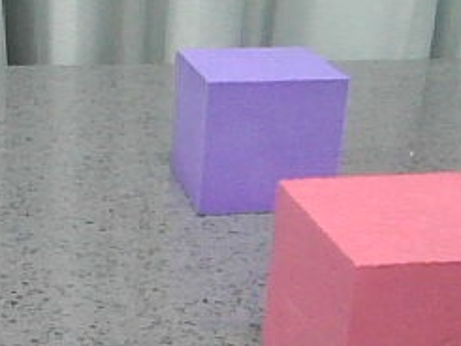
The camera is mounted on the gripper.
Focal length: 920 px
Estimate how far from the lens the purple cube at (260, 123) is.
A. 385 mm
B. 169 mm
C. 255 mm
A. 385 mm
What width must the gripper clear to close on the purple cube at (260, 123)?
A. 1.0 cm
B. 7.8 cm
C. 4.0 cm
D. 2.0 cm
B. 7.8 cm
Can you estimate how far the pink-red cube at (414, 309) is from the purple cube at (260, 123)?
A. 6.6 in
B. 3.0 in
A. 6.6 in
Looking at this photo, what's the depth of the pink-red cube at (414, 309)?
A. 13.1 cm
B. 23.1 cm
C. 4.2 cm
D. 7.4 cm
B. 23.1 cm
